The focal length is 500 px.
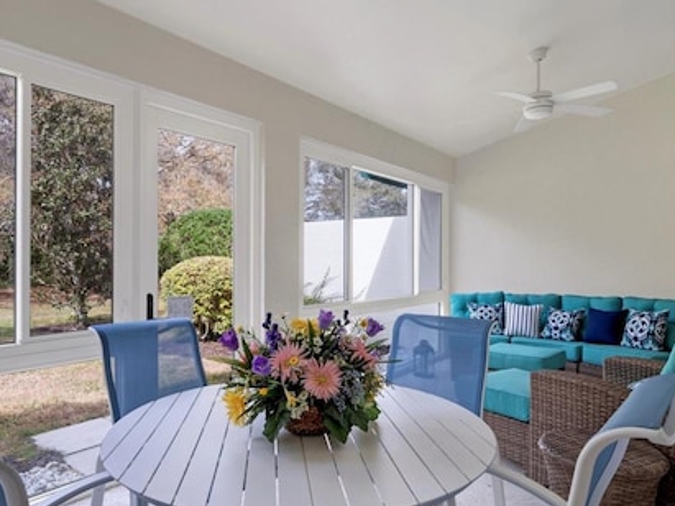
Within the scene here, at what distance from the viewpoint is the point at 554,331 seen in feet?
17.3

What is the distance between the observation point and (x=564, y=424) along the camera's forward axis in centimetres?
251

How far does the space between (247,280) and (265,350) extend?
2071 mm

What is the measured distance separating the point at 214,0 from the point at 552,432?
2.74 metres

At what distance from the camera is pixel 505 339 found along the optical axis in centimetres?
534

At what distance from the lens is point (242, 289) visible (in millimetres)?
3418

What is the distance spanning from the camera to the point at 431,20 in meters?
3.26

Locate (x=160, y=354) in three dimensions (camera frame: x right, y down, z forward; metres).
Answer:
(-0.75, 0.43, 2.07)

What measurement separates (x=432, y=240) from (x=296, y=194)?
307 cm

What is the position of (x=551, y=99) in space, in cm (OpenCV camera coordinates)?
(156, -113, 384)

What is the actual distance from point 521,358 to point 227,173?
9.67 ft

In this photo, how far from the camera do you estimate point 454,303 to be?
19.6 feet

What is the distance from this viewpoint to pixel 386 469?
1275 mm

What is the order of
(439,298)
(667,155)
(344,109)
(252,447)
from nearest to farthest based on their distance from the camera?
(252,447) < (344,109) < (667,155) < (439,298)

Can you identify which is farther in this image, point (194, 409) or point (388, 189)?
point (388, 189)

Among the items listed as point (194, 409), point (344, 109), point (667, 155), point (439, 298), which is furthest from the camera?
point (439, 298)

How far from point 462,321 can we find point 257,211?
5.88ft

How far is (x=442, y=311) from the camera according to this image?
654cm

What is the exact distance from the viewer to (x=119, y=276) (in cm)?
267

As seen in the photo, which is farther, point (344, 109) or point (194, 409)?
point (344, 109)

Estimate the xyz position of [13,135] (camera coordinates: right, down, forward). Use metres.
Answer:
(-1.55, -0.56, 2.30)

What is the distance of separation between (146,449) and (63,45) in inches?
81.3

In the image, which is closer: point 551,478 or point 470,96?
point 551,478
